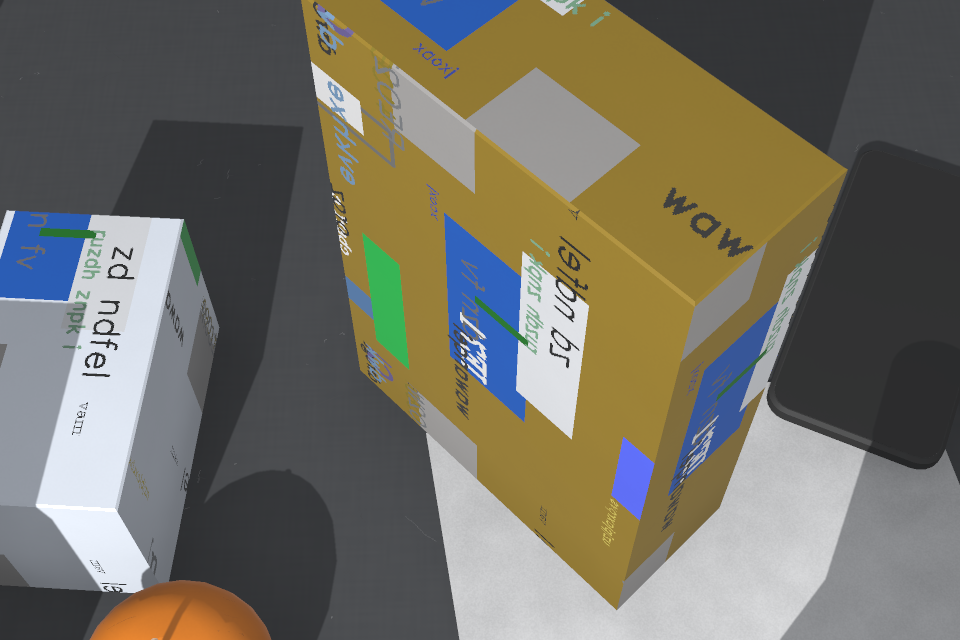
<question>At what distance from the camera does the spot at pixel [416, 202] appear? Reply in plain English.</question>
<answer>The spot at pixel [416, 202] sits 15.4 in from the camera.</answer>
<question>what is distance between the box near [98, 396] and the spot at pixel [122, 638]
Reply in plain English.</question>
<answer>A string stretched from the box near [98, 396] to the spot at pixel [122, 638] would measure 3.3 in.</answer>
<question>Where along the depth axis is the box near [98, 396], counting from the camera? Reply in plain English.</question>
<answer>Seen from the camera, the box near [98, 396] lies at a depth of 17.7 in.</answer>
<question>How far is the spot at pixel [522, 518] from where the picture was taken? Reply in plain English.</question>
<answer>Looking through the camera, the spot at pixel [522, 518] is about 19.8 in away.</answer>
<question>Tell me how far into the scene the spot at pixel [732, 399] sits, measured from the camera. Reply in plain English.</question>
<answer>From where the picture was taken, the spot at pixel [732, 399] is about 15.8 in away.</answer>
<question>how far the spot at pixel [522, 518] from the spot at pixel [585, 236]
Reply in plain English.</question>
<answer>The vector from the spot at pixel [522, 518] to the spot at pixel [585, 236] has a length of 8.0 in.</answer>
